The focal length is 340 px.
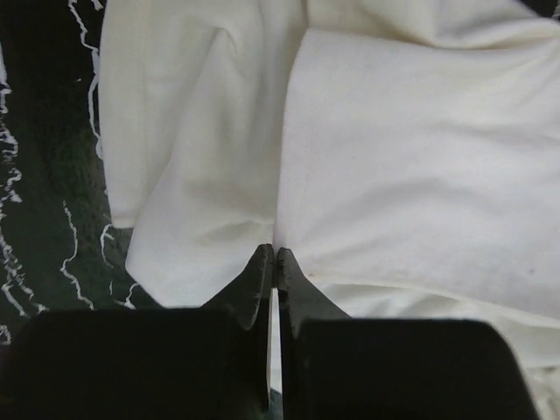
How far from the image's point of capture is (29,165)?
173 mm

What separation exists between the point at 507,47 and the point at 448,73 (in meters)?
0.038

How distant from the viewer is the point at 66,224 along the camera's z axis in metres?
0.187

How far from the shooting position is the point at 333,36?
15.8 cm

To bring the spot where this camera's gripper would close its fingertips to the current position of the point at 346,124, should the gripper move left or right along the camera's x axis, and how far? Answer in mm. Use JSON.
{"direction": "right", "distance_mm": 36}

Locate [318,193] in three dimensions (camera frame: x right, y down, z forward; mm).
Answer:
(20, -11, 186)

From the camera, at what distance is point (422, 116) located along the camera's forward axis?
18.8 centimetres

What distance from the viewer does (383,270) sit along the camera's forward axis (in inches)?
8.78

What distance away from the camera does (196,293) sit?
0.659ft

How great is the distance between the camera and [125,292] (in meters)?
0.208

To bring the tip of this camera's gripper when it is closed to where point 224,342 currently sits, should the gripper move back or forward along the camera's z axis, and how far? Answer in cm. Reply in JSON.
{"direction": "back", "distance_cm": 10.7}

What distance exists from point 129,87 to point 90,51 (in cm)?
2.9

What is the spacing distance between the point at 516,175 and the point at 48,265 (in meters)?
0.297

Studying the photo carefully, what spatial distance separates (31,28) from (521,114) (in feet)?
0.873

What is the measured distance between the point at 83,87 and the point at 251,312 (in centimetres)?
15.2

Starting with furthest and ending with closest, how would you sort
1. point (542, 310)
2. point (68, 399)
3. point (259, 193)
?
point (542, 310), point (259, 193), point (68, 399)

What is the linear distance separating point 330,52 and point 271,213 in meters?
0.085

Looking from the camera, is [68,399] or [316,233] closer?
[68,399]

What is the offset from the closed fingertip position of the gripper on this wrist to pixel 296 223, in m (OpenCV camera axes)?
(0.010, -0.014, 0.038)

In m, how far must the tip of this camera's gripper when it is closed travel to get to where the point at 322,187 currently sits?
0.055

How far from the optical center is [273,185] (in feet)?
0.591

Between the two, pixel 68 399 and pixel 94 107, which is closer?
pixel 68 399

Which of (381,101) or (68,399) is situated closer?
(68,399)

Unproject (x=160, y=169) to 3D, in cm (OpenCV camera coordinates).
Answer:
(-6.0, -2.2, 16.9)

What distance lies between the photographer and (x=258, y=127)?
170 millimetres

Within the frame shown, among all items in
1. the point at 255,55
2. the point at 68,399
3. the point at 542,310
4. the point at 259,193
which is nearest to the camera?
the point at 68,399

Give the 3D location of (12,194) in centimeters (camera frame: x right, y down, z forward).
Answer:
(-14.1, -1.0, 17.6)
